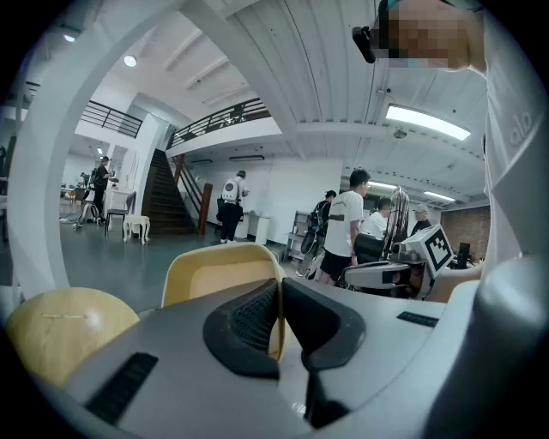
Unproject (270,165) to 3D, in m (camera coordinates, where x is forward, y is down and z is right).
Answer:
(3.738, -1.516, -0.169)

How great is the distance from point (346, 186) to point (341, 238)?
2.869 m

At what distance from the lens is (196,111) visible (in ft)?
15.878

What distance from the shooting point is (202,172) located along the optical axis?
15.173 ft

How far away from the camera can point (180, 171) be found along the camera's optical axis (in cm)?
382.5

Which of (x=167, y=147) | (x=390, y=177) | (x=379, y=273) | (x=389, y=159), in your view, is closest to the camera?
(x=379, y=273)

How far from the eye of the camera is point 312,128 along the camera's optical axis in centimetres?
211.9

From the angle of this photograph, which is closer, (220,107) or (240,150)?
(240,150)

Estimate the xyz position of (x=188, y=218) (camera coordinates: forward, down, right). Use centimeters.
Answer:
(314.8, 5.7, -240.9)

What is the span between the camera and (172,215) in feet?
8.971

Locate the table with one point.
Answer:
[64,330]

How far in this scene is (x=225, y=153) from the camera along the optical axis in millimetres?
4035

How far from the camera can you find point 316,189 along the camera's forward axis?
10.864 ft

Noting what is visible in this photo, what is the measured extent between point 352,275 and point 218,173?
16.364 feet

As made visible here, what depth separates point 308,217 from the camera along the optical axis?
3.328m

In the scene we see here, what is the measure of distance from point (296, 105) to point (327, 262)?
2460mm

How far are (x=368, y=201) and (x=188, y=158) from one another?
6.758m

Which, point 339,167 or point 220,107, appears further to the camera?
point 220,107
